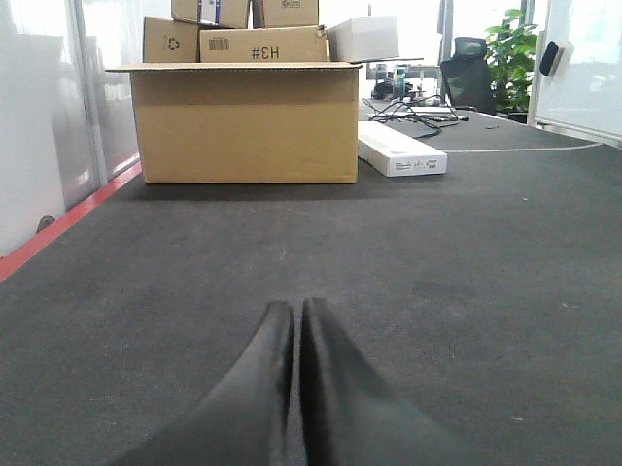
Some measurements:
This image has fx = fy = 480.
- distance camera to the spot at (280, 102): 0.955 metres
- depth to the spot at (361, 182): 1.026 metres
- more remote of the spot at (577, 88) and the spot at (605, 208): The spot at (577, 88)
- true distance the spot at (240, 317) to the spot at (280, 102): 0.563 metres
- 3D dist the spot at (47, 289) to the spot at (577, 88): 1.607 metres
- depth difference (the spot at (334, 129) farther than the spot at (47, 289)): 0.411 metres
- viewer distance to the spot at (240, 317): 0.497 metres
